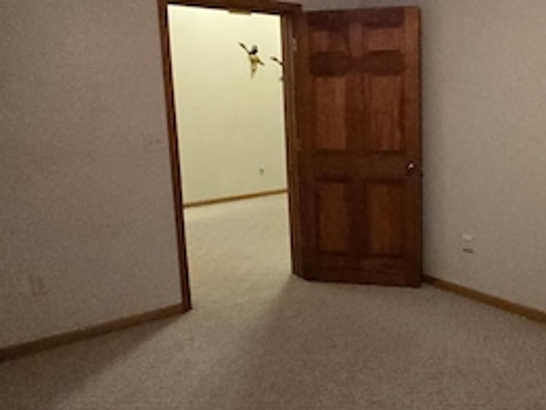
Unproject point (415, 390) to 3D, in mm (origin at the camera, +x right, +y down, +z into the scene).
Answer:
(649, 836, 2409)

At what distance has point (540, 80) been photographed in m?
2.79

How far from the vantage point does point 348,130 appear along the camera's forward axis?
148 inches

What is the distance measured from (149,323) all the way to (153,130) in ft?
3.77

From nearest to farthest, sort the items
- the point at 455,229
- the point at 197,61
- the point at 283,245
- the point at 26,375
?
the point at 26,375
the point at 455,229
the point at 283,245
the point at 197,61

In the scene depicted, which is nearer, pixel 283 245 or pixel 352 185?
pixel 352 185

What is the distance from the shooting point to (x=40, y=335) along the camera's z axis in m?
3.27

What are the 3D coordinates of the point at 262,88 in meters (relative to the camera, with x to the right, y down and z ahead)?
(-0.08, -1.59, 7.66)

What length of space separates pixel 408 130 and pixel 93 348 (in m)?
2.25

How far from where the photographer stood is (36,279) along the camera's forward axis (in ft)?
10.6

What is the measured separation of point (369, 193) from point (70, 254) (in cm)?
184

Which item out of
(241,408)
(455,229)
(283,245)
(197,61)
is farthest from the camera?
(197,61)

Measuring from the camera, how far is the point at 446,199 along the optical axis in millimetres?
3572

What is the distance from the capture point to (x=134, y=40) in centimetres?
327

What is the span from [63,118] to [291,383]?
1818 millimetres

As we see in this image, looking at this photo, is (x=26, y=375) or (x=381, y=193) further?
(x=381, y=193)

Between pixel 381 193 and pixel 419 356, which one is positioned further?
pixel 381 193

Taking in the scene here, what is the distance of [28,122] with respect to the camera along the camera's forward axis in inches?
122

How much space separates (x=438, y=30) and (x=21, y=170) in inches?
98.6

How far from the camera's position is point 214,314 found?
11.8ft

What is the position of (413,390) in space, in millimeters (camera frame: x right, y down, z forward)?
(640, 836, 2411)

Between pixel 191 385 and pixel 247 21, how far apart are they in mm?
5714

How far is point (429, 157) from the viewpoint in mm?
3644
